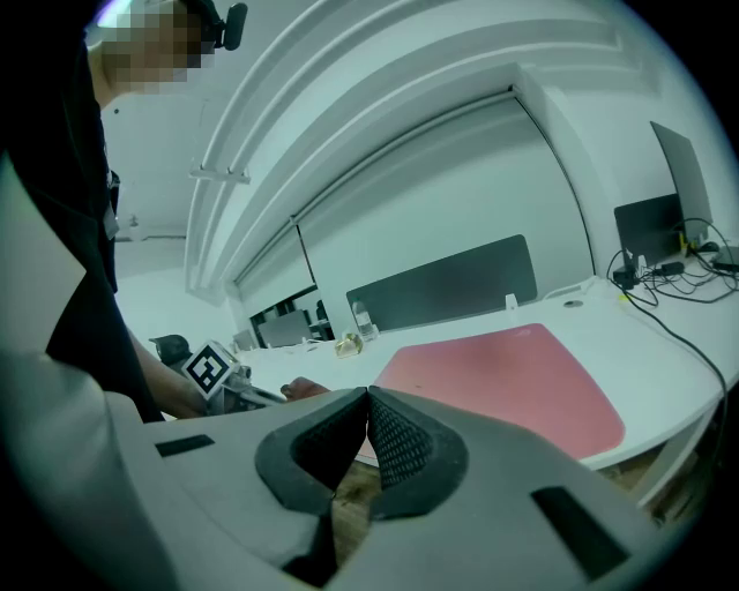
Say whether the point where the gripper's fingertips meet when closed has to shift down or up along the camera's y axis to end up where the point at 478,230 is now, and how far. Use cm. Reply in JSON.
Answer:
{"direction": "up", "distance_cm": 39.3}

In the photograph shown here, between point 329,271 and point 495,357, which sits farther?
point 329,271

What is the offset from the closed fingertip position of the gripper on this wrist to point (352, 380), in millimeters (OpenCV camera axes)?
(-38, 189, 380)

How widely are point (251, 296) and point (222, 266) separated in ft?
2.037

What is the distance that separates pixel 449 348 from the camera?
467 mm

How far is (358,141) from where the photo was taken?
2.679 feet

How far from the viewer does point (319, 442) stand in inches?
2.38

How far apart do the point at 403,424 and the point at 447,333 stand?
58.1cm

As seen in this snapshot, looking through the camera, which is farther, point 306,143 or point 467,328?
point 306,143

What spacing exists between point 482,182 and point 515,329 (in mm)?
738

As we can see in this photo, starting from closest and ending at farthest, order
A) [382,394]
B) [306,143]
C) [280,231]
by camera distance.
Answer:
[382,394] < [306,143] < [280,231]

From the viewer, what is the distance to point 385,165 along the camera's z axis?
914 mm

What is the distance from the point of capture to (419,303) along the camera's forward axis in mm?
713

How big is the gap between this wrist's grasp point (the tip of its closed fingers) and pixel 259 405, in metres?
0.205

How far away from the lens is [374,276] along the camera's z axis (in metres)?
1.115

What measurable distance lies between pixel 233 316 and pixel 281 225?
5.675 ft

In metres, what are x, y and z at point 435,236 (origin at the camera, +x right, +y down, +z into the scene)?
(0.364, -0.335, 0.869)

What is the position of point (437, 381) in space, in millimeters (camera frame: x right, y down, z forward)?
(149, 180, 343)

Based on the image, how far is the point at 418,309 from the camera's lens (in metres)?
0.723

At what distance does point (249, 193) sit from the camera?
1.177 metres

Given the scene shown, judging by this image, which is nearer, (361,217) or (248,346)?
(361,217)

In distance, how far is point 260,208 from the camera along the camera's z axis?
132.3cm

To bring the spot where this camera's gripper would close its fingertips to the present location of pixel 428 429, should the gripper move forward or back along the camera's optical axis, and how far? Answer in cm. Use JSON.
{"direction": "back", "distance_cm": 5.0}

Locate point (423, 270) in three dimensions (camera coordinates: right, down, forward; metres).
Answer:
(0.221, -0.111, 0.674)

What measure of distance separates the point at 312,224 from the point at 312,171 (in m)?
0.426

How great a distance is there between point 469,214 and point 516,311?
0.533m

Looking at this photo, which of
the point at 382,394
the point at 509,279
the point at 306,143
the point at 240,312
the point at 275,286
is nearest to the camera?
the point at 382,394
